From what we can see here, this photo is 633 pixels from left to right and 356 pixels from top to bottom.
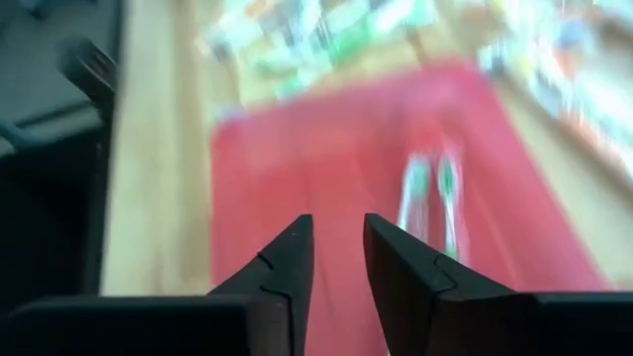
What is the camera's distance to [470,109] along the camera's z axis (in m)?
0.263

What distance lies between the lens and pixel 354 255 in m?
0.230

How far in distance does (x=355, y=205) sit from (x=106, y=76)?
1.008 ft

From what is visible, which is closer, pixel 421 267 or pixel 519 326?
pixel 519 326

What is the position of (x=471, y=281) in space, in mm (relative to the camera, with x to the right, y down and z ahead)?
(31, 21, 62)

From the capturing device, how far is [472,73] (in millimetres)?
278

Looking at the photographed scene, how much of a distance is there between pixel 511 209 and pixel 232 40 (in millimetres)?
325

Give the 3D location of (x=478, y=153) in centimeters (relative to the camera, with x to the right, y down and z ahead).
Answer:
(12.5, -1.6, 24.4)

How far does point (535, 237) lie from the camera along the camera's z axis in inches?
8.25

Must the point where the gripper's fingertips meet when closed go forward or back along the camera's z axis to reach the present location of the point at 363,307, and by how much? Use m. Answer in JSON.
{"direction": "forward", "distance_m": 0.103}

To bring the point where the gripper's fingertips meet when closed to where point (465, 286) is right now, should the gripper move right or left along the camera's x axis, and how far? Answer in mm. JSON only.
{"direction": "right", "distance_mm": 18}

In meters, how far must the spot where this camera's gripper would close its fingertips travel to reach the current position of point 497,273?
0.151

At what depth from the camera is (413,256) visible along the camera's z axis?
7.3 centimetres

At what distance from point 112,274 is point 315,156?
0.197m

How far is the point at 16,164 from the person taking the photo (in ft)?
1.224

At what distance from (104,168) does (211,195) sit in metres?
0.132

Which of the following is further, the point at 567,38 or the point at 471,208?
the point at 567,38

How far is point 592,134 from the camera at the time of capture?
9.01 inches

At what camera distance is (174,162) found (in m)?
0.307

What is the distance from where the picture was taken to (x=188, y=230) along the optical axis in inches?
10.65

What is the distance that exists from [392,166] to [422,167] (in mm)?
23

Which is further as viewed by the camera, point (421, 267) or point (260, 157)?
point (260, 157)

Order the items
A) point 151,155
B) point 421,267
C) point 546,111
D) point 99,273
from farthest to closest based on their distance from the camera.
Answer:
point 151,155 → point 99,273 → point 546,111 → point 421,267

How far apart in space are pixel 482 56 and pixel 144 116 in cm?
34.0

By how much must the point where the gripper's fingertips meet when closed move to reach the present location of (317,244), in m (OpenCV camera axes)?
(-0.007, 0.033, 0.131)

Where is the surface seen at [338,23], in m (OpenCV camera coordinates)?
(0.026, -0.159, 0.337)

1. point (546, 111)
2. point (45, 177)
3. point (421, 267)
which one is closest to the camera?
point (421, 267)
